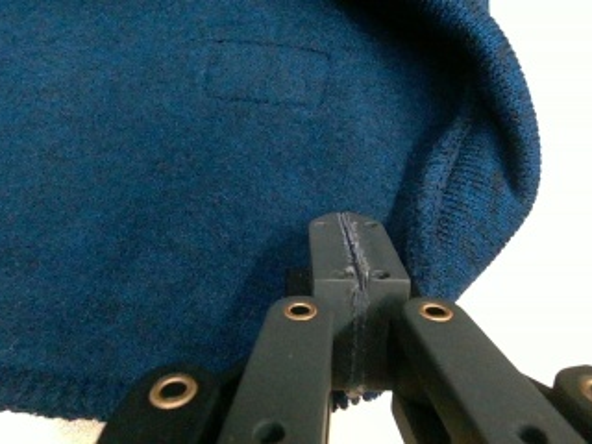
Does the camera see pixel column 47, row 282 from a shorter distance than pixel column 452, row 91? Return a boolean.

true

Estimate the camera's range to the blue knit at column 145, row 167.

I'd say 127mm.

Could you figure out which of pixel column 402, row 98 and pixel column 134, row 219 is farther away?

Pixel column 402, row 98, it's more distant.

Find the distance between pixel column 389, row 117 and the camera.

It's about 136mm away.

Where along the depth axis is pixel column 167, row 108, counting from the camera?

Roughly 135mm from the viewpoint.

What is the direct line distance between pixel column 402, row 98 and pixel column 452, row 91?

Straight line: 18mm.

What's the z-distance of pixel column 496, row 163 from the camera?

I'd estimate 117mm.

